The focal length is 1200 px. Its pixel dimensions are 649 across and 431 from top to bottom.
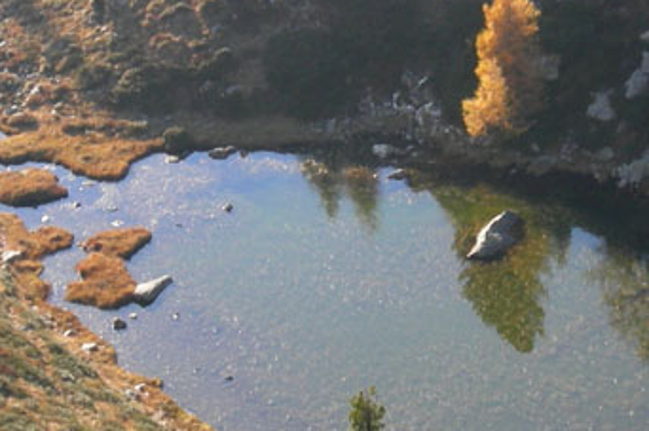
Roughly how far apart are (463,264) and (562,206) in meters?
8.39

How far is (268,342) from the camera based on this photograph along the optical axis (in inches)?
2705

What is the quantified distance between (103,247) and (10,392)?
21244 mm

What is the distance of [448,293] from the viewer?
70.2 m

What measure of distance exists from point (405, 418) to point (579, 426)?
8.70 m

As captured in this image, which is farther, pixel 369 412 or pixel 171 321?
pixel 171 321

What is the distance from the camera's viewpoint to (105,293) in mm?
75746

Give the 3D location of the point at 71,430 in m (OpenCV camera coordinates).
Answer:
(-11.72, 9.98, 57.82)

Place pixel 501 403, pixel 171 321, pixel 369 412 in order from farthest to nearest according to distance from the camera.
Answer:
1. pixel 171 321
2. pixel 501 403
3. pixel 369 412

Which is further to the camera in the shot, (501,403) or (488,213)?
(488,213)

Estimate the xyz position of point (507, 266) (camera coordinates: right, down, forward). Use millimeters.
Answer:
(10880, 3048, 70914)

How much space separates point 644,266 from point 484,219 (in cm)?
1140

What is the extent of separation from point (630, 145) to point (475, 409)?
26.1 meters

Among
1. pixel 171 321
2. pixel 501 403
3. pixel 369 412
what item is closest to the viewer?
pixel 369 412

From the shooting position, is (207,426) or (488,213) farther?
(488,213)

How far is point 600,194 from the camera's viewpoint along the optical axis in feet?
250

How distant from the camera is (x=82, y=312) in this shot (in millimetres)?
74756

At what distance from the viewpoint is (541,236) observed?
7327cm

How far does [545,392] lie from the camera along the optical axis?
60.2m

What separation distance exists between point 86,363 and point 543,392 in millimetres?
25366

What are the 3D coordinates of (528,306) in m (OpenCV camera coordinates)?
(11.52, 5.15, 67.40)

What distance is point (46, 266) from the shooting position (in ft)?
264

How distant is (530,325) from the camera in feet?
216
